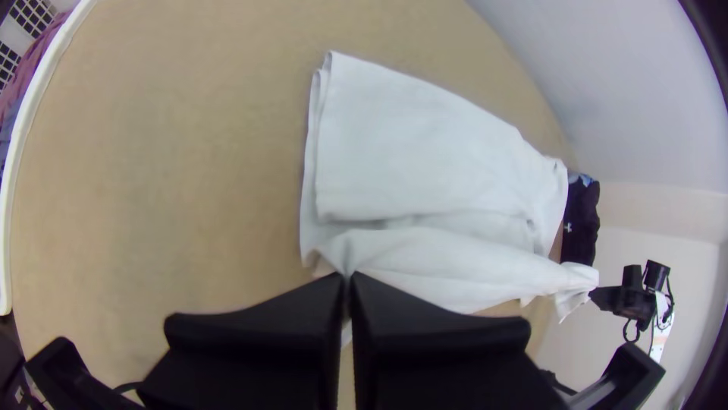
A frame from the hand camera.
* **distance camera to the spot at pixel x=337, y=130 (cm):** 21.4
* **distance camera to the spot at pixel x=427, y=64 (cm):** 27.9
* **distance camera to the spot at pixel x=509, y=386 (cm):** 3.2
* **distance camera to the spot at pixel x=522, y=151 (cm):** 37.4
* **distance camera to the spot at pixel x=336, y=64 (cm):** 21.8
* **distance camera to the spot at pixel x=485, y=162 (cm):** 31.6
